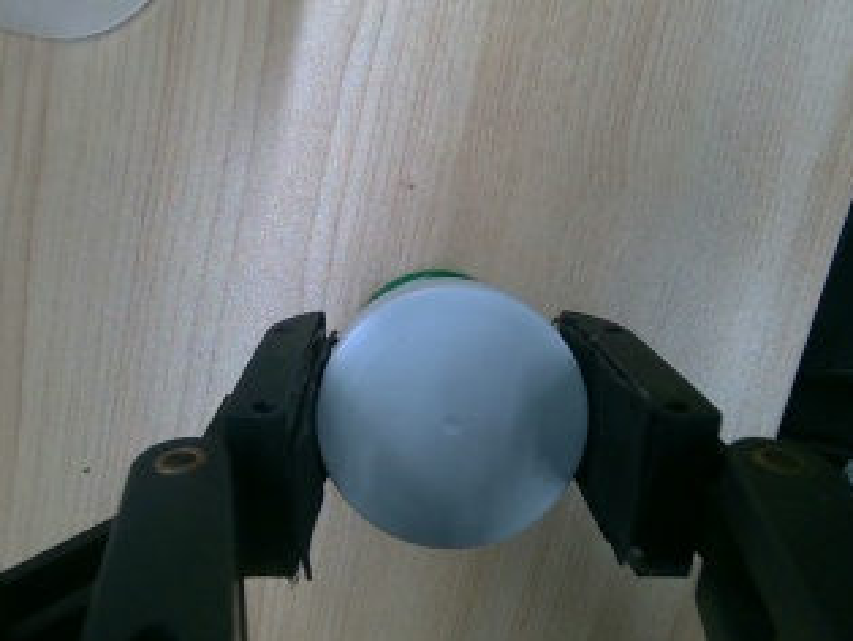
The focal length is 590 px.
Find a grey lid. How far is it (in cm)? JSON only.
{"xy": [455, 411], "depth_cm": 7.6}
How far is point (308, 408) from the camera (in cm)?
8.0
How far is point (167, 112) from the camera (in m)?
0.134
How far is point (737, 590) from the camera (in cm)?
6.3
